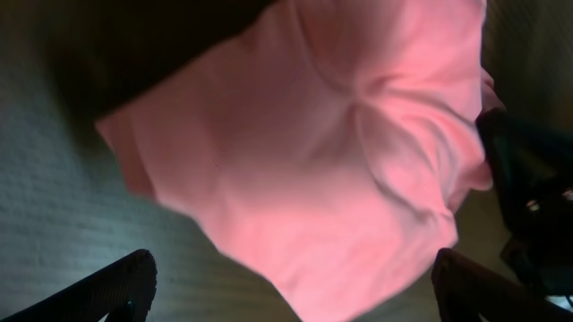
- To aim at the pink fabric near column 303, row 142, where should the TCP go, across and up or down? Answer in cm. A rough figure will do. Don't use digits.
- one centimetre to the right and one centimetre up
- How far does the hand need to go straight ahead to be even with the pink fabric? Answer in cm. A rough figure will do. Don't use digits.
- eight centimetres
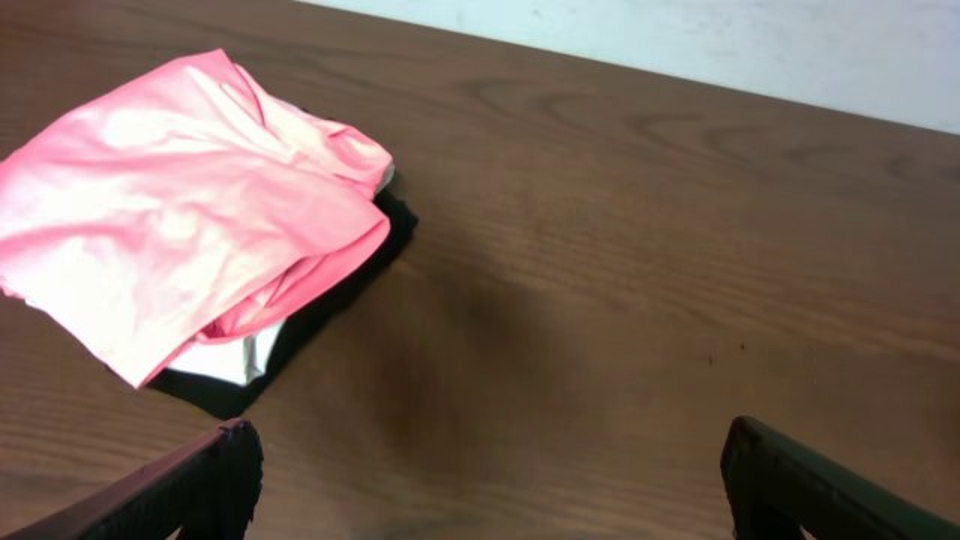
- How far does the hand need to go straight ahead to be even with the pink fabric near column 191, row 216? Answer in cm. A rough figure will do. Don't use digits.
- twenty-one centimetres
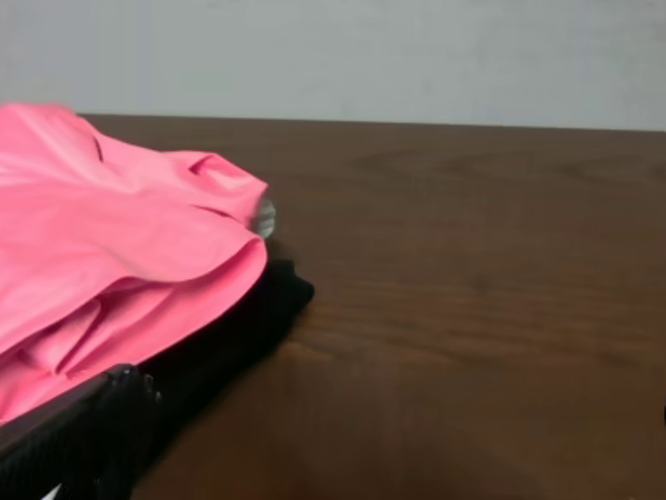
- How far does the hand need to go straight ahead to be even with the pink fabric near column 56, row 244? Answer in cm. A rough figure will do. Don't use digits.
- twelve centimetres
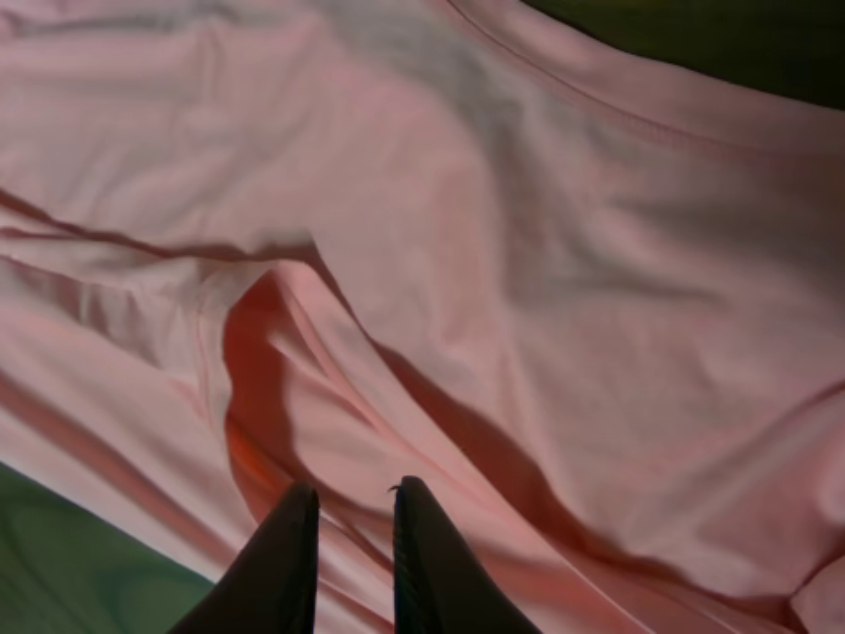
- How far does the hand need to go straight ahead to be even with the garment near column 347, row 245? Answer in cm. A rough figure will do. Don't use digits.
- fourteen centimetres
